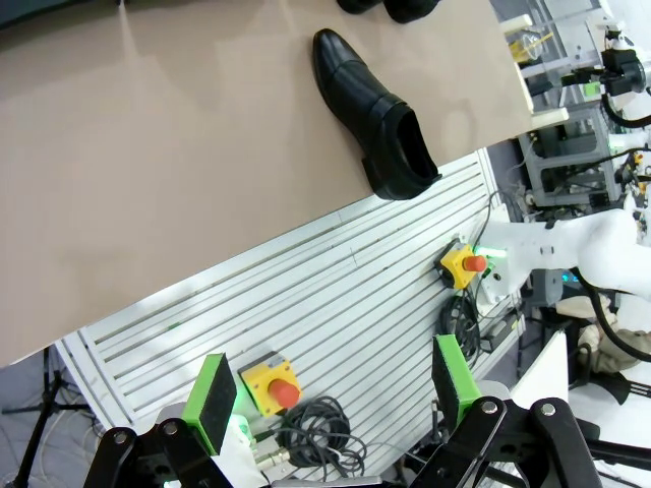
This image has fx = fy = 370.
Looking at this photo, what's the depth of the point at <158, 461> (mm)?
The camera is 91 millimeters from the point at <158, 461>.
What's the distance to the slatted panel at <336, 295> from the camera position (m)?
I'd say 0.679 meters.
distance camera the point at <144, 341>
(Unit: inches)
Estimated at 19.7 inches.
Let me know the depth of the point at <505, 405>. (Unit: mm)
Roughly 94 millimeters.
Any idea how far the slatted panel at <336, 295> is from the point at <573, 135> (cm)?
Just about 258.5 centimeters.
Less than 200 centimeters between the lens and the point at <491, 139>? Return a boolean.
True
